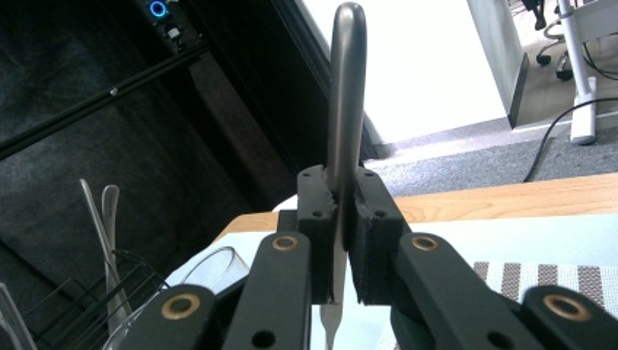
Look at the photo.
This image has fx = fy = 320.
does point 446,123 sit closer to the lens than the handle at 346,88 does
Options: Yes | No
No
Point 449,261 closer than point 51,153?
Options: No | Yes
Yes
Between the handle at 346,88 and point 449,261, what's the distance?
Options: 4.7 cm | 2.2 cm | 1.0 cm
4.7 cm
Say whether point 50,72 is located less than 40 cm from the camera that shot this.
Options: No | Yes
No
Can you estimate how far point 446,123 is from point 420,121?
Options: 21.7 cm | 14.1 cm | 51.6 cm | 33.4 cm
14.1 cm
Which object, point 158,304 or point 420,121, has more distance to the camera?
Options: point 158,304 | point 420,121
point 420,121
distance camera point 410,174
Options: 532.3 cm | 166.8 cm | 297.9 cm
166.8 cm
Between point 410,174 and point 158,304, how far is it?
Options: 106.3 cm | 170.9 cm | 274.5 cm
170.9 cm
